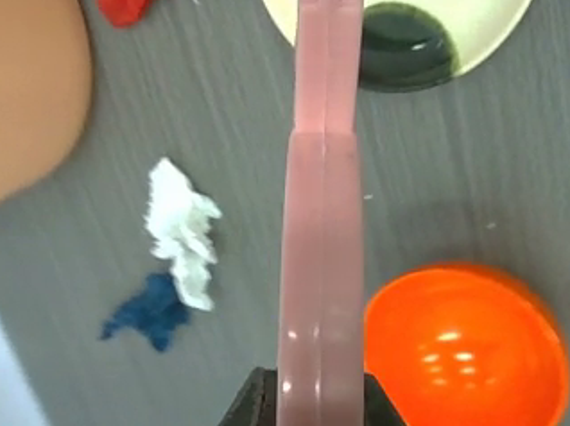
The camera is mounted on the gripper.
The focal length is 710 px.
How far off is the spot at pixel (151, 306) from whoever took this picture?
(A) 10.7 in (B) 19.9 in (C) 36.8 in (D) 5.8 in

B

Quick one: depth of the spot at pixel (61, 136)?
(A) 27.3 in (B) 18.6 in (C) 8.6 in (D) 12.7 in

B

Order the spot at pixel (232, 256) and the spot at pixel (450, 170) by distance to the camera: which is closest?
(A) the spot at pixel (232, 256) (B) the spot at pixel (450, 170)

B

Of the spot at pixel (58, 129) and the spot at pixel (509, 120), is the latter farther from the camera?
(A) Yes (B) No

B

